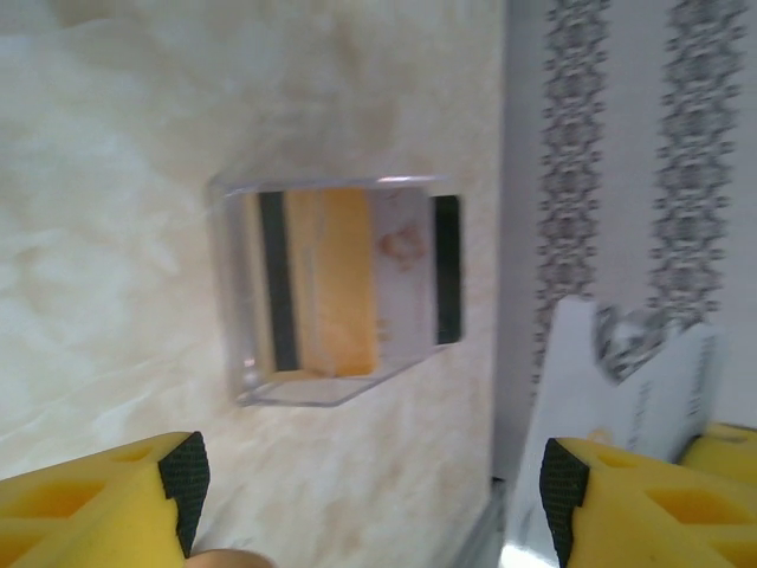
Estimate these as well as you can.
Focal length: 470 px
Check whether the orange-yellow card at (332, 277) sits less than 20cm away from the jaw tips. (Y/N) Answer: Y.
